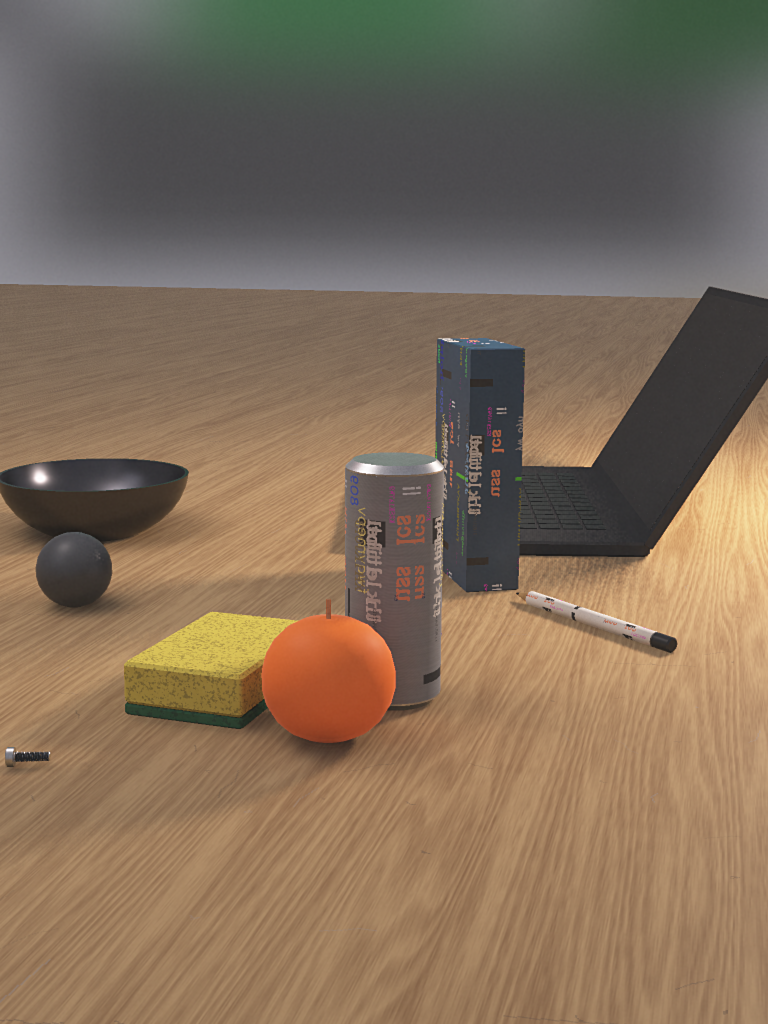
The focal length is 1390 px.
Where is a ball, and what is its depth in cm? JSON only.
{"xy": [74, 569], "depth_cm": 91.9}
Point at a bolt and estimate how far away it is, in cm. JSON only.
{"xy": [24, 756], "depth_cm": 66.7}
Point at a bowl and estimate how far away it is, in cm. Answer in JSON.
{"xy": [93, 507], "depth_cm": 109.3}
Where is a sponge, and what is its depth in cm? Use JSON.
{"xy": [204, 671], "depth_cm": 72.1}
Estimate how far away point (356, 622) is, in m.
0.699
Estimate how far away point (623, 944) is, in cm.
50.8
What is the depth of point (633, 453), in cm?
130.2
